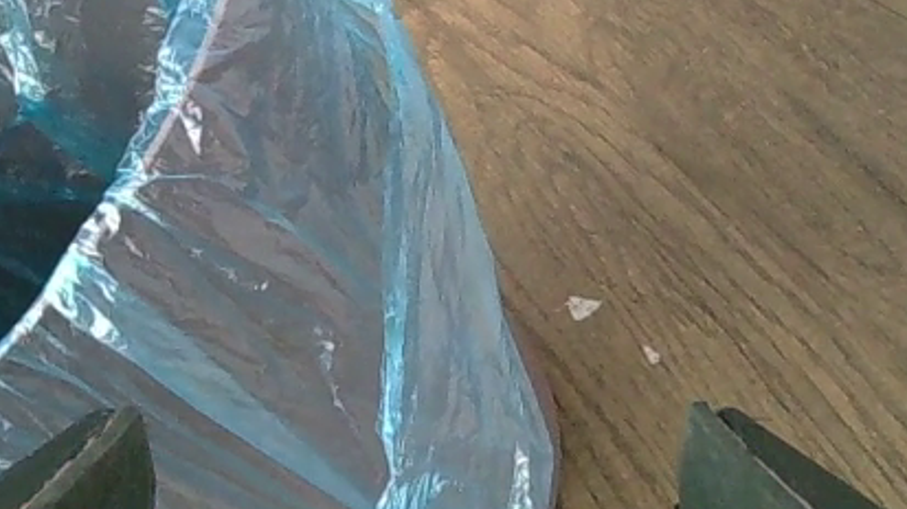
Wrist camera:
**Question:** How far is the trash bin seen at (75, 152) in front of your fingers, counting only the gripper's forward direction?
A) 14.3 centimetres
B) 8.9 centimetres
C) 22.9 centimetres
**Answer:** C)

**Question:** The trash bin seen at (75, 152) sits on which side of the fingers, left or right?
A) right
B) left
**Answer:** B)

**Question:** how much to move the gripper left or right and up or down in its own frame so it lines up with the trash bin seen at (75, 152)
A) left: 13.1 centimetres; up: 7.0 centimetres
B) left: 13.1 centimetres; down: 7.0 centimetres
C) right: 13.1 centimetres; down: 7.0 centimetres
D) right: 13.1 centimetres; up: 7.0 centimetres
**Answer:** B)

